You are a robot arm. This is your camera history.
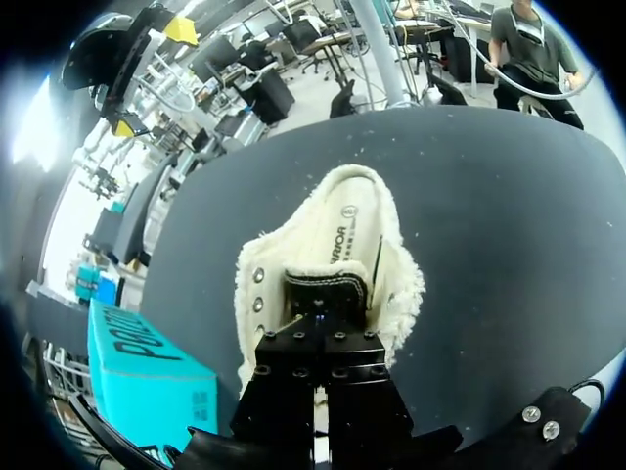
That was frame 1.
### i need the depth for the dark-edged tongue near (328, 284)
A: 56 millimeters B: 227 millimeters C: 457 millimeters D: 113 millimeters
D

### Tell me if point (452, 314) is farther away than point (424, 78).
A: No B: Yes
A

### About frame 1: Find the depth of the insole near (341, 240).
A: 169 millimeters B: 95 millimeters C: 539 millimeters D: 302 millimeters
A

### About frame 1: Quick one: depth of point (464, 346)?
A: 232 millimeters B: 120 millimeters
B

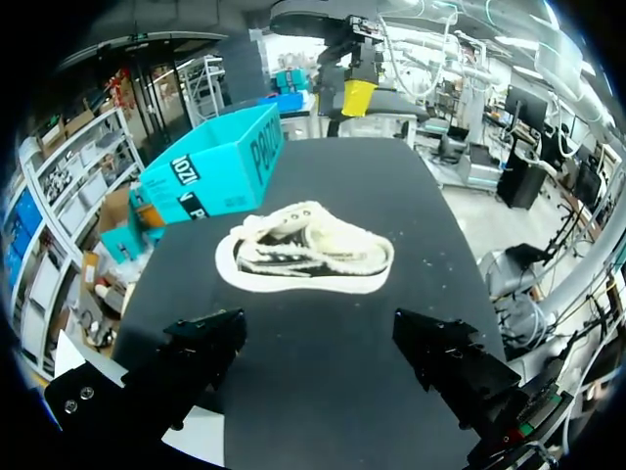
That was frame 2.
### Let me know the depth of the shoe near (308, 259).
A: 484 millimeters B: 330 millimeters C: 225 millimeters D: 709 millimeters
C

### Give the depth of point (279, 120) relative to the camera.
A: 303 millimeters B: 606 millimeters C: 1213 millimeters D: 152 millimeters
B

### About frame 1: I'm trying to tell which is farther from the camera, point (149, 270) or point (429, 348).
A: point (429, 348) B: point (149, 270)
B

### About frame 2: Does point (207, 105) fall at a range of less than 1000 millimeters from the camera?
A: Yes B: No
B

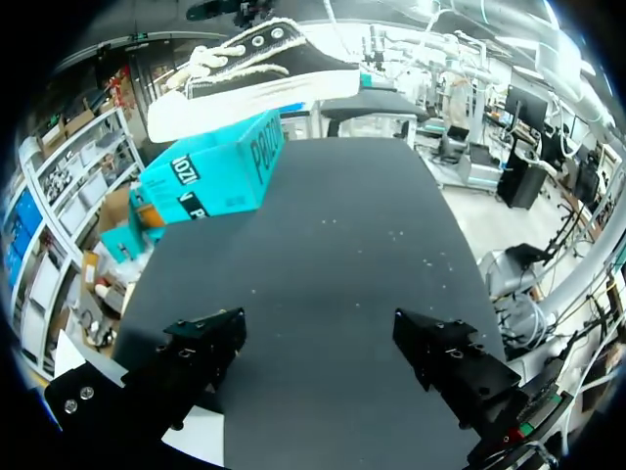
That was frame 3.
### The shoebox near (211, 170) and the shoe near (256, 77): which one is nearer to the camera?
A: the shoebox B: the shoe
B

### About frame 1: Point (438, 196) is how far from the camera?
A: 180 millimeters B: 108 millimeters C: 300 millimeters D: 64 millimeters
A

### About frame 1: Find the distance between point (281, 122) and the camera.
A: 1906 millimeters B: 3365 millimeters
A

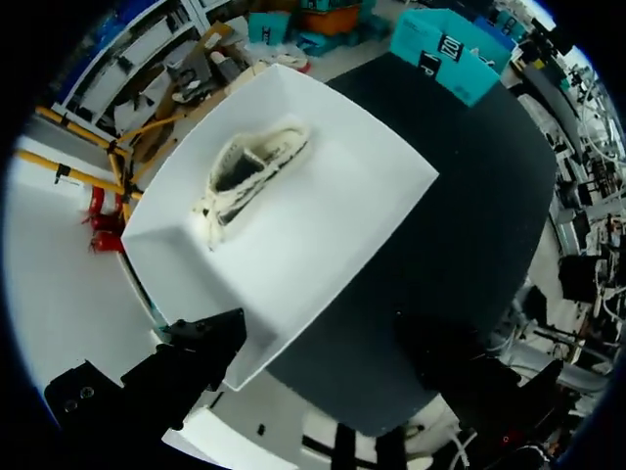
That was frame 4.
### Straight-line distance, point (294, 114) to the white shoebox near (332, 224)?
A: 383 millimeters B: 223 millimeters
B

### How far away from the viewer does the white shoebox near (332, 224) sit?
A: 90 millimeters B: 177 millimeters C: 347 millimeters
C

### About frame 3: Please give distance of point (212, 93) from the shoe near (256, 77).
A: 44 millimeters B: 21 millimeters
A

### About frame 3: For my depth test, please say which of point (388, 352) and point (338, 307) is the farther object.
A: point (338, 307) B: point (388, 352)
A

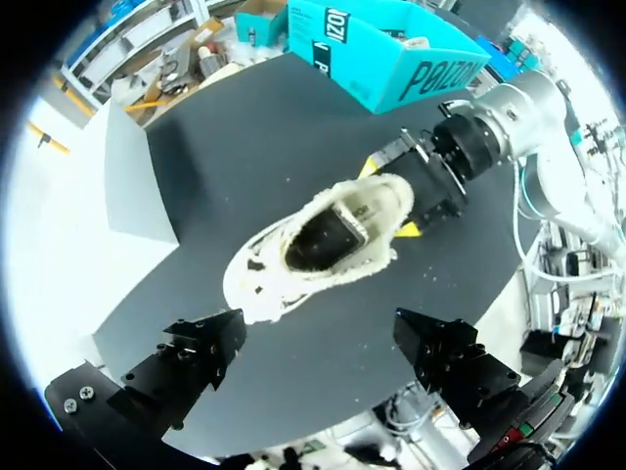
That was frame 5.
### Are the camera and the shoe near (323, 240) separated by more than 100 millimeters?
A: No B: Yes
B

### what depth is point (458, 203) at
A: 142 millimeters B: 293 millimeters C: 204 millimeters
C

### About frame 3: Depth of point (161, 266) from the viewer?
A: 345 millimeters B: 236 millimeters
A

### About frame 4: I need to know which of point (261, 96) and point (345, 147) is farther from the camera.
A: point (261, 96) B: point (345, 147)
B

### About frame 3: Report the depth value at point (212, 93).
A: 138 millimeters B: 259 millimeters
A

